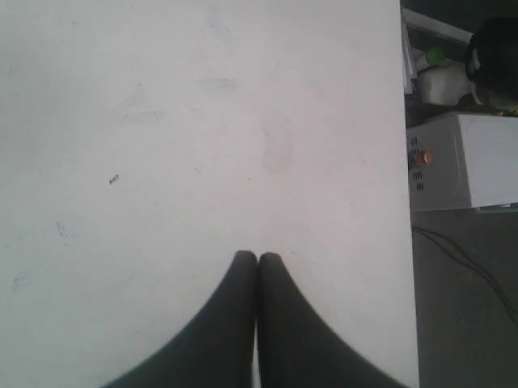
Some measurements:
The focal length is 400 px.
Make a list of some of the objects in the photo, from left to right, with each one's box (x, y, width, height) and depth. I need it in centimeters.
1. white metal box: [407, 114, 111, 97]; 129.0 cm
2. white plastic bottle: [414, 47, 32, 24]; 146.7 cm
3. black bag: [465, 18, 53, 81]; 126.1 cm

